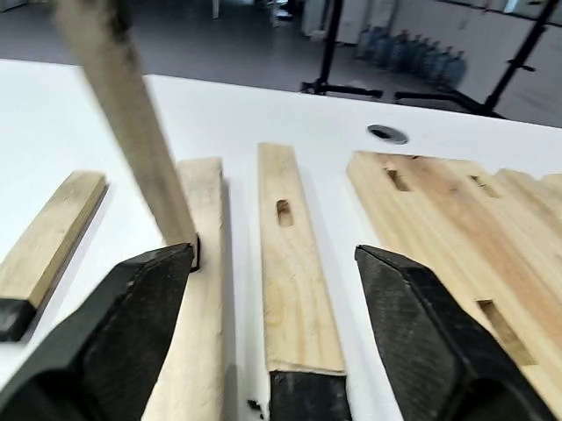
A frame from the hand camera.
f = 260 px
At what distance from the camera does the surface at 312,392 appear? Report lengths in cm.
11.1 centimetres
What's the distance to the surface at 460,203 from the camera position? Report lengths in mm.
226 millimetres
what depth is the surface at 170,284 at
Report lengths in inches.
3.2 inches
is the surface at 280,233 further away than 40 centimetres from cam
No
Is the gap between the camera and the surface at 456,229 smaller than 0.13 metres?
No
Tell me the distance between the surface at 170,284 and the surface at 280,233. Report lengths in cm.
10.1 centimetres
